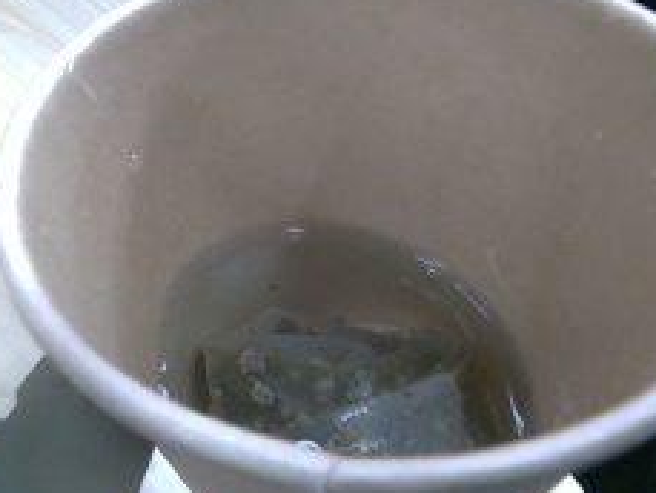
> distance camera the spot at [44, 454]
69 millimeters.
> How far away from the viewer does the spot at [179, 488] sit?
204 millimeters.
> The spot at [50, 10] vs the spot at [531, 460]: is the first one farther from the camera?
Yes.
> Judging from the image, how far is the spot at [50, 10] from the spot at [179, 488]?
309 millimeters.
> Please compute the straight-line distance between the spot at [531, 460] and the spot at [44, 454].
53 millimeters.
